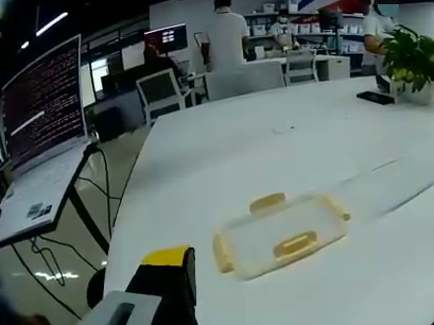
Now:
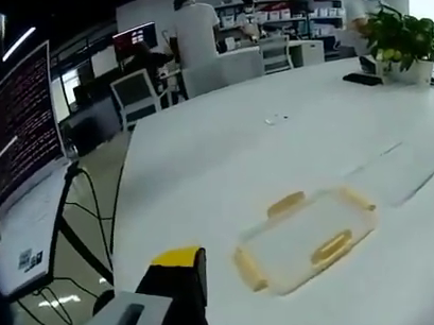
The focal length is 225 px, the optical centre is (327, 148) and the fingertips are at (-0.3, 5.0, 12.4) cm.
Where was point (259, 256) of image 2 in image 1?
[234, 244]
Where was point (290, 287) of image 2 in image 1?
[253, 274]
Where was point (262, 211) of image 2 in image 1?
[248, 207]
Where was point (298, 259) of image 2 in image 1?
[267, 252]
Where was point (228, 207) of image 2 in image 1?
[220, 200]
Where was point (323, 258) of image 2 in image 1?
[286, 253]
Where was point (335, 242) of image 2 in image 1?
[298, 241]
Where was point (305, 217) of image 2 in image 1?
[282, 217]
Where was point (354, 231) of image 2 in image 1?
[321, 234]
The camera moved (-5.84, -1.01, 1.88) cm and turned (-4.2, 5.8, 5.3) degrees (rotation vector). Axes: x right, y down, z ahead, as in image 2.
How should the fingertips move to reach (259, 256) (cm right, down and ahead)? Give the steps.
Same point in image 1: (234, 244)
Lens distortion: too large to triangulate
Depth by eye ≈ 25.7 cm
Right of the camera ≈ -8.7 cm
Down from the camera ≈ 13.9 cm
Offset = (right, down, depth) - fingertips = (-8.7, 13.9, 25.7) - (-0.3, 5.0, 12.4) = (-8.4, 8.9, 13.3) cm
Is that point where the fingertips would close? no
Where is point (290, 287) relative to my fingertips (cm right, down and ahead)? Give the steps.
Same point in image 1: (253, 274)
Lens distortion: too large to triangulate
Depth by eye ≈ 21.9 cm
Right of the camera ≈ -4.2 cm
Down from the camera ≈ 15.9 cm
Offset = (right, down, depth) - fingertips = (-4.2, 15.9, 21.9) - (-0.3, 5.0, 12.4) = (-3.9, 10.9, 9.5) cm
Is that point where the fingertips would close? no
